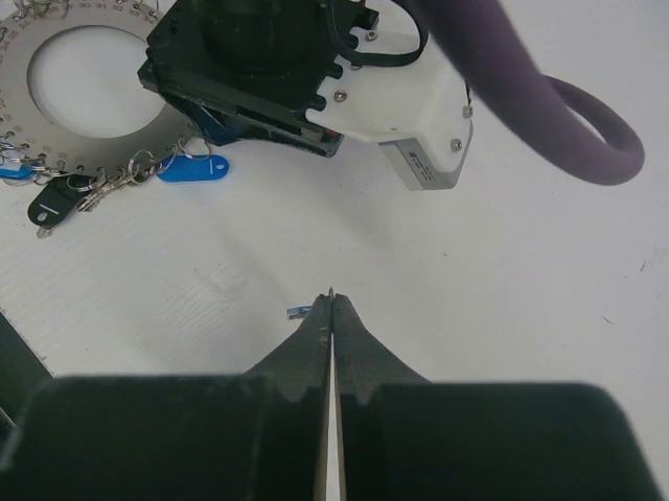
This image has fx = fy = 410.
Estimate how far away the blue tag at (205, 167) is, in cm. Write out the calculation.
Real span: about 4.0 cm
Opposite edges: (167, 169), (228, 167)
Span in pixels = sqrt((228 - 167)^2 + (169 - 167)^2) = 61 px
Distance from the camera = focal length * real span / span in pixels = 410 * 4.0 / 61 = 26.9 cm
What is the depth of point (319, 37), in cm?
17.2
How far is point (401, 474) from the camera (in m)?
0.029
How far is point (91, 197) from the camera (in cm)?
26.2
